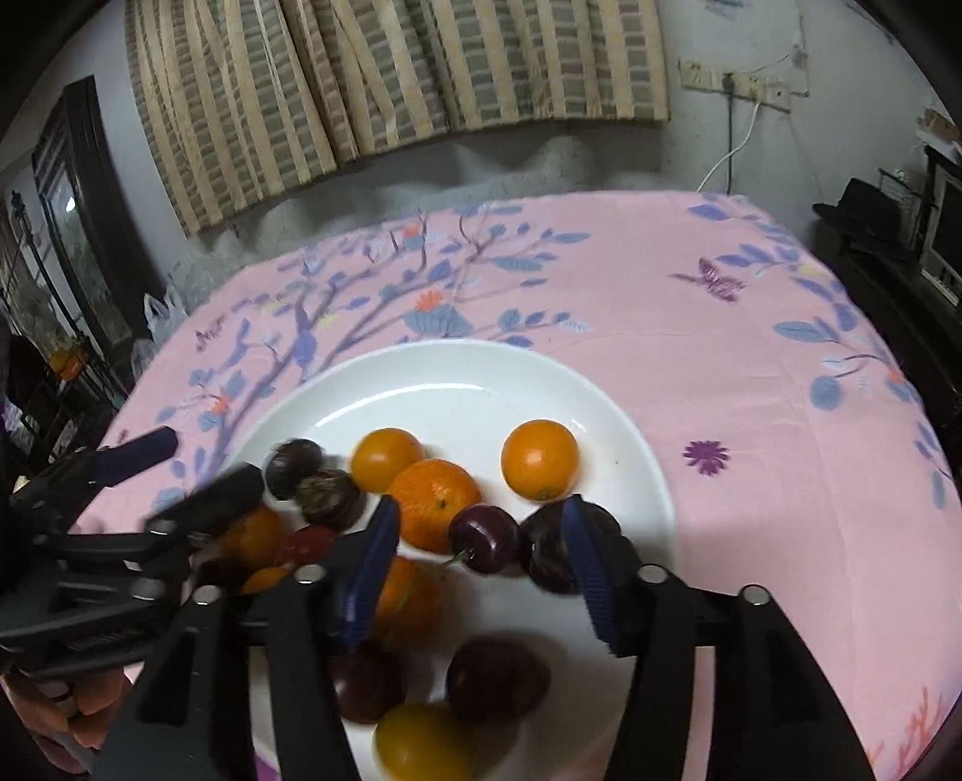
Looking at the picture, what's the actual width of the dark red cherry? A rough figure will do. -> 0.03 metres.
Of the two, the orange and the dark red cherry, which is closest to the camera? -> The dark red cherry.
Report the depth value at the white plate. A rough figure will do. -> 0.23 metres.
I want to know how far the orange @ (436, 502) is from the white plate @ (457, 373). A rough figure will do. -> 0.10 metres.
